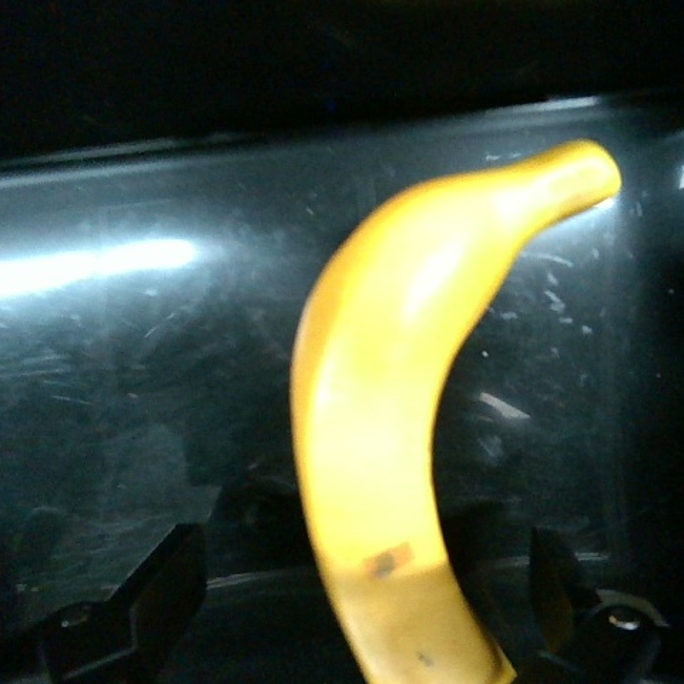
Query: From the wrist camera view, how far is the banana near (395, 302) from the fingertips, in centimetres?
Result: 8.3
